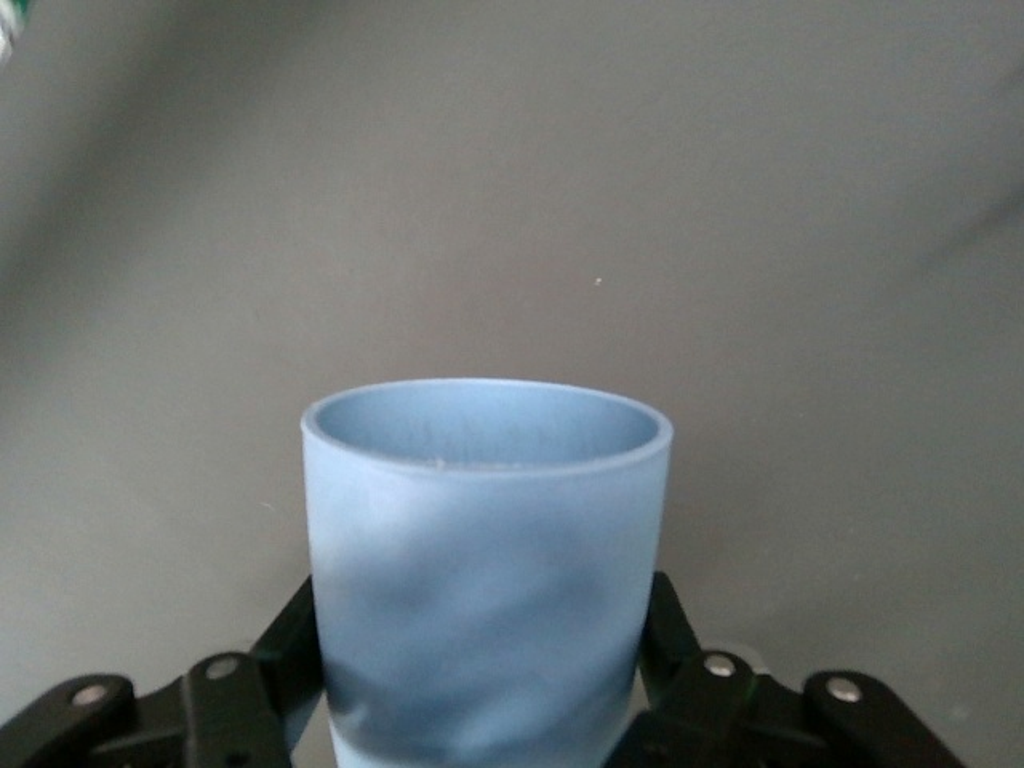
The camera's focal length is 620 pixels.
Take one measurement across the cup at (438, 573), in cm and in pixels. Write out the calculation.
Real size ~ 6.4 cm
Opposite edges: (312, 573), (651, 573)
Size in pixels = 651 - 312 = 339 px
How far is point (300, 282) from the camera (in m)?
0.568
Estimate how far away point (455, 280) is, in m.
0.535
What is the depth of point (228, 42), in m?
0.508
